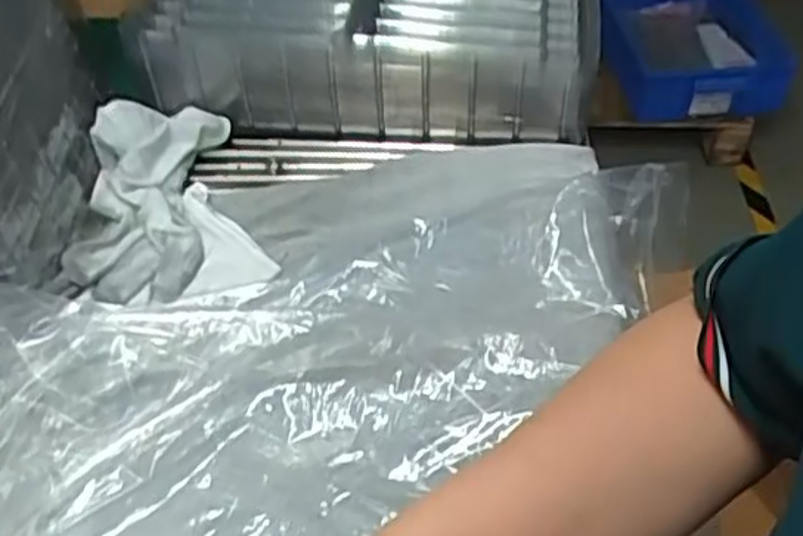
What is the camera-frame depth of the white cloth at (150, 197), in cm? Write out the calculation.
Opposite edges: (61, 265), (278, 265)
Actual size across the line of sight ≈ 12.4 cm
Size in pixels = 278 - 61 = 217 px
Focal length ≈ 840 px
Depth = focal length · actual size / size in pixels = 840 · 12.4 / 217 = 48.0 cm
